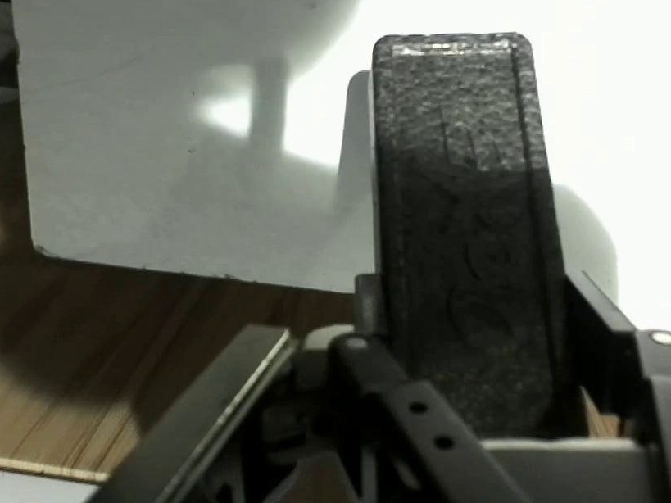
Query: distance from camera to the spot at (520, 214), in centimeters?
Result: Close to 15.9 cm.
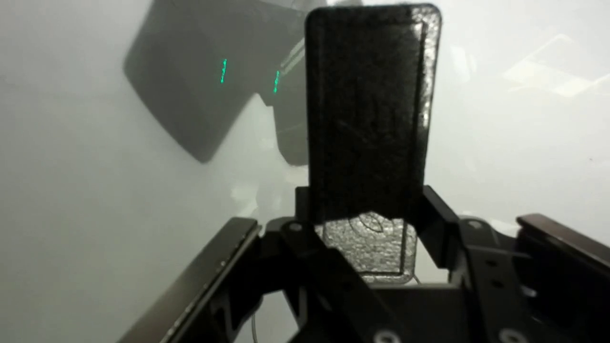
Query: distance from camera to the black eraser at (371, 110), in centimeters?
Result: Close to 13.4 cm.
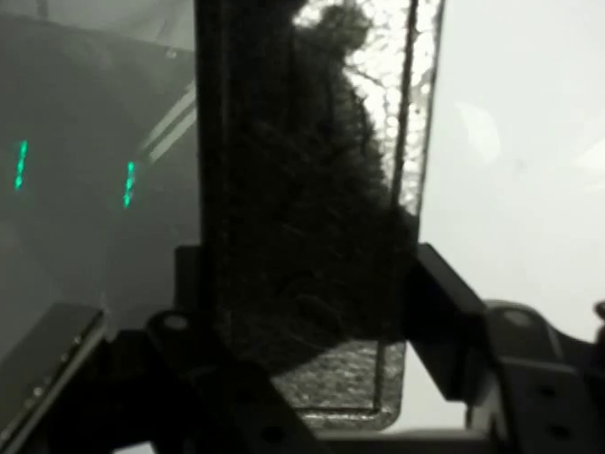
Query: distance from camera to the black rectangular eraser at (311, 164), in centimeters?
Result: Close to 14.3 cm.
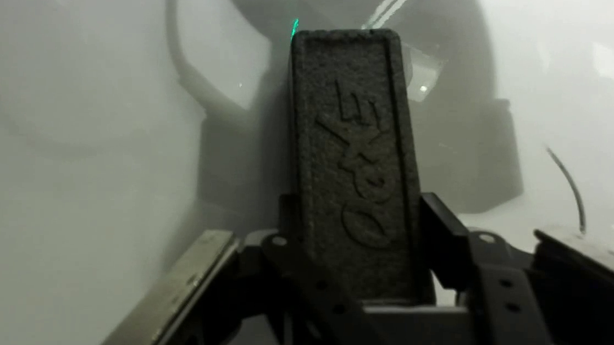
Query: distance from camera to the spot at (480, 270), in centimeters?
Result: Close to 10.3 cm.
